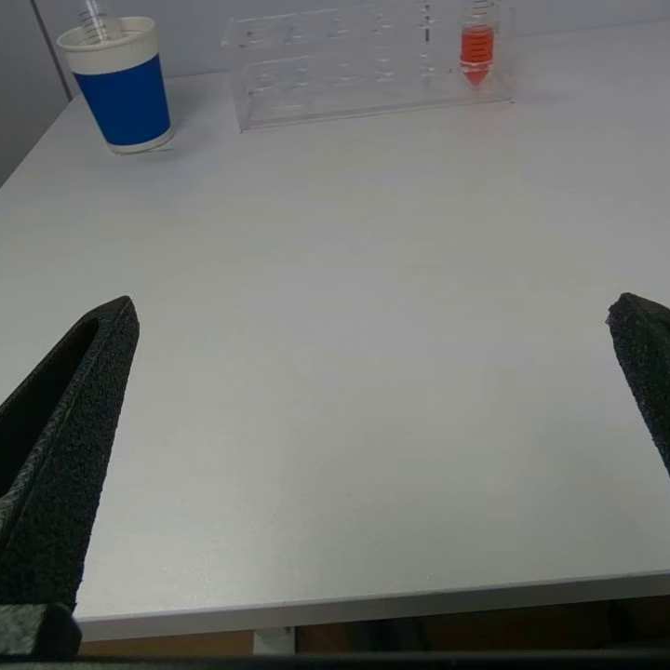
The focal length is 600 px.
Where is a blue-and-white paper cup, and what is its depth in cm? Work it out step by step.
Pixel: (116, 63)
Edge pixels: (107, 41), (132, 151)
Size in the image = √((132 - 107)² + (151 - 41)²) = 113 px
Physical size ≈ 8.9 cm
Depth = focal length · physical size / size in the image = 600 · 8.9 / 113 = 47.3 cm
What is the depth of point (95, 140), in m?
0.55
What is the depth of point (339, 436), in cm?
26.4
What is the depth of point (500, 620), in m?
0.22
